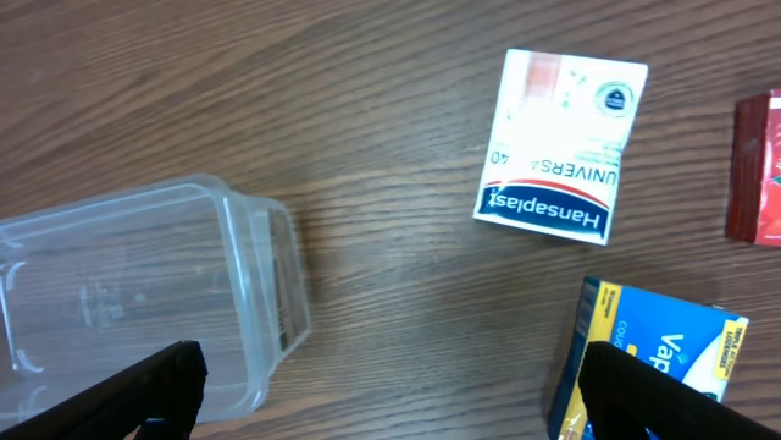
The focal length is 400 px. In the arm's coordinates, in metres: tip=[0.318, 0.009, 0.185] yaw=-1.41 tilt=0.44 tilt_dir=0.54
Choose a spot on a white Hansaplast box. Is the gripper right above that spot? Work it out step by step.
White Hansaplast box: pixel (561, 147)
Spot straight below the gripper: (435, 260)
Offset right in the image ≈ 0.076 m
Offset up in the image ≈ 0.073 m
Image right, in the arm's axes = (cos(yaw), sin(yaw)) = (cos(-1.41), sin(-1.41)) = (0.160, -0.987)
Image up, in the arm's axes = (-sin(yaw), cos(yaw)) = (0.987, 0.160)
Move = offset right × image right + offset up × image up = 0.076 × (0.160, -0.987) + 0.073 × (0.987, 0.160) = (0.084, -0.063) m
Goal = tip + move = (0.318, 0.009) + (0.084, -0.063) = (0.402, -0.054) m
Distance to move = √(0.084² + (-0.063)²) = 0.105 m
Lined up (within 0.02 m)? 0.105 ≥ 0.02, so no
